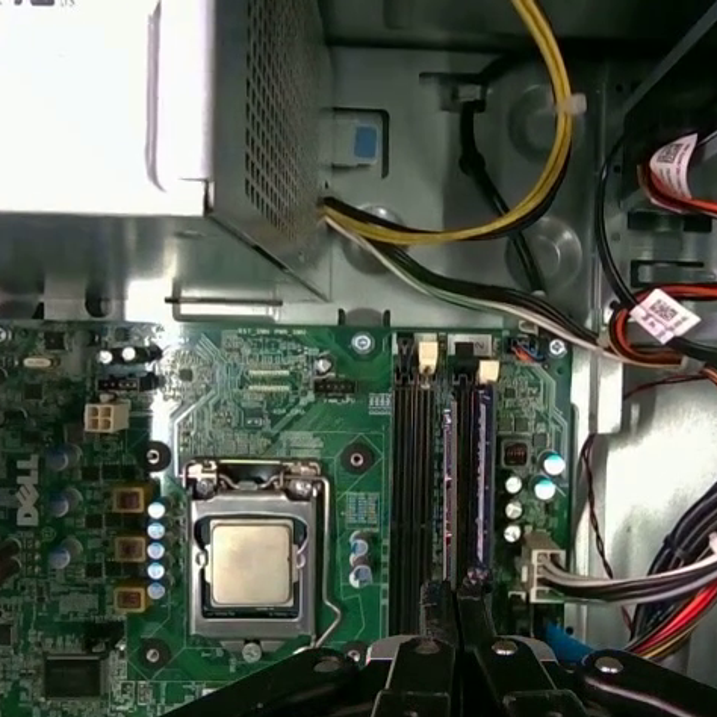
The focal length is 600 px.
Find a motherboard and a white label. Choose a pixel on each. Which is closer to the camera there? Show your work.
Motherboard: pixel (179, 505), depth: about 22.1 cm
White label: pixel (663, 316), depth: about 15.3 cm
Comparison: 15.3 < 22.1
Closer: white label
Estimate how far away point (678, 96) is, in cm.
18.3
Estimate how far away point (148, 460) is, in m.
0.221
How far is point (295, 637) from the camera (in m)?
0.221
